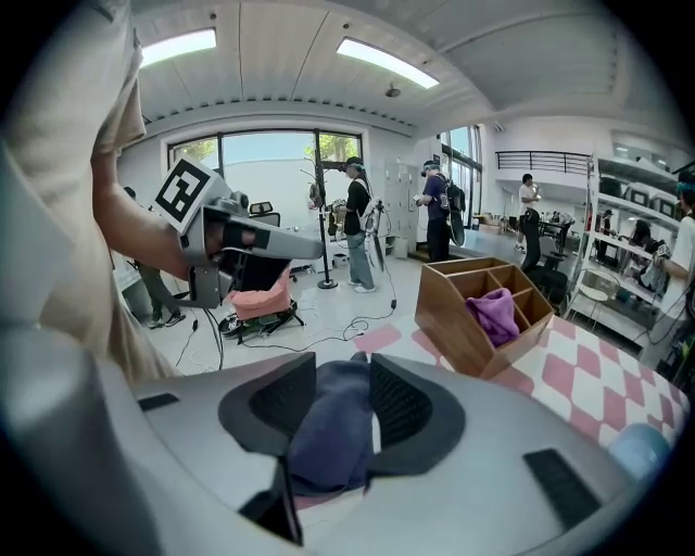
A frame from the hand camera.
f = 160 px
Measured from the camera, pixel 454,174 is 154 inches away.
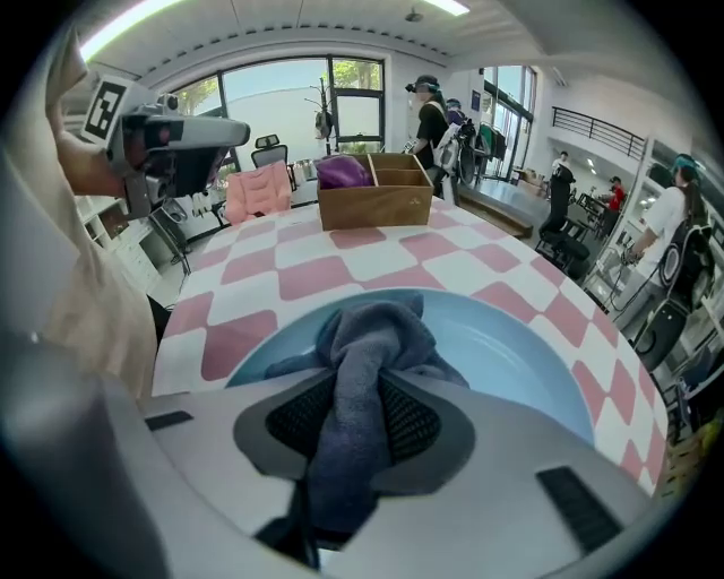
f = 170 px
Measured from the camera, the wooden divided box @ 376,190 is 10 inches away.
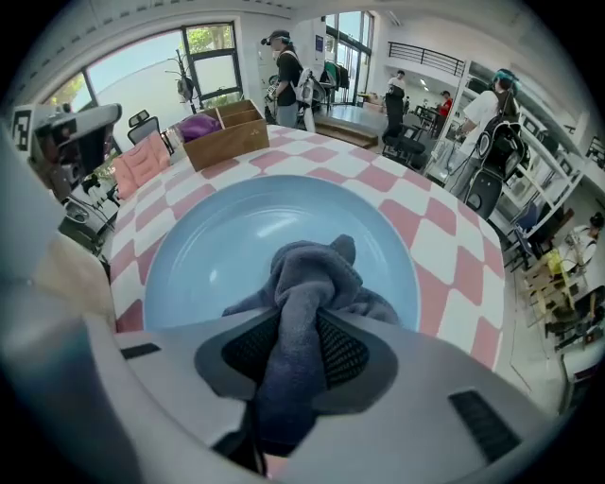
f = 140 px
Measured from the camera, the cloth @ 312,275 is 4 inches away.
